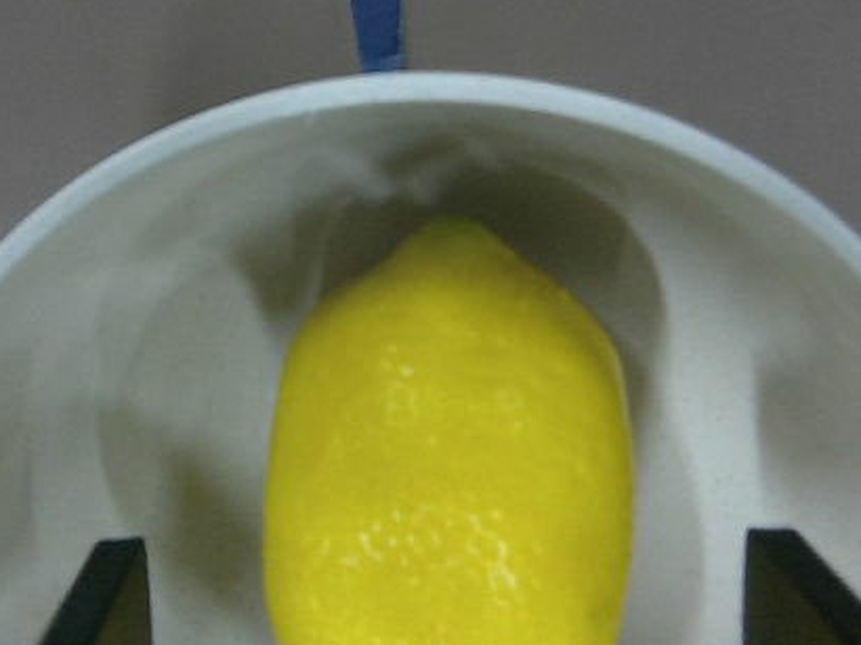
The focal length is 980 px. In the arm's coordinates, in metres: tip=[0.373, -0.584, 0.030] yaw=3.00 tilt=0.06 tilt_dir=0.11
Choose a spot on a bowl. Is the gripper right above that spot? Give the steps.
Bowl: pixel (9, 393)
Where the gripper would land: (439, 555)
Gap right in the image ≈ -0.062 m
Gap up in the image ≈ 0.033 m
Image right, in the arm's axes = (cos(yaw), sin(yaw)) = (cos(3.00), sin(3.00)) = (-0.990, 0.141)
Image up, in the arm's axes = (-sin(yaw), cos(yaw)) = (-0.141, -0.990)
Move = gap right × image right + gap up × image up = -0.062 × (-0.990, 0.141) + 0.033 × (-0.141, -0.990) = (0.057, -0.041) m
Target = tip + move = (0.373, -0.584) + (0.057, -0.041) = (0.430, -0.625) m
Length of the move = √(0.057² + (-0.041)²) = 0.070 m
Lined up (within 0.02 m)? 0.070 ≥ 0.02, so no
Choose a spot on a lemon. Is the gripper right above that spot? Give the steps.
Lemon: pixel (448, 484)
Where the gripper would land: (439, 555)
Gap right in the image ≈ 0.002 m
Gap up in the image ≈ 0.021 m
Image right, in the arm's axes = (cos(yaw), sin(yaw)) = (cos(3.00), sin(3.00)) = (-0.990, 0.141)
Image up, in the arm's axes = (-sin(yaw), cos(yaw)) = (-0.141, -0.990)
Move = gap right × image right + gap up × image up = 0.002 × (-0.990, 0.141) + 0.021 × (-0.141, -0.990) = (-0.005, -0.021) m
Target = tip + move = (0.373, -0.584) + (-0.005, -0.021) = (0.368, -0.605) m
Length of the move = √((-0.005)² + (-0.021)²) = 0.022 m
Lined up (within 0.02 m)? 0.022 ≥ 0.02, so no
